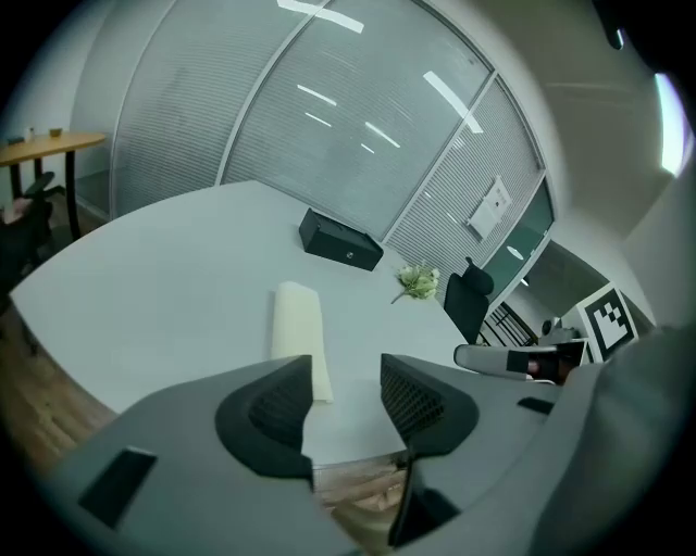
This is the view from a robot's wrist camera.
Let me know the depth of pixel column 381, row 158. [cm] approximately 83.5 cm
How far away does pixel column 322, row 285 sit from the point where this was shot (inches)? approximately 13.5 in
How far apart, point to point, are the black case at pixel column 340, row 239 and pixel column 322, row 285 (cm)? approximately 14.9 cm
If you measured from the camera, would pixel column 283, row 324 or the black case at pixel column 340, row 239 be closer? pixel column 283, row 324
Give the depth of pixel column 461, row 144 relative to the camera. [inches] approximately 32.1 in
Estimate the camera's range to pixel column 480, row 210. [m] approximately 1.097 m
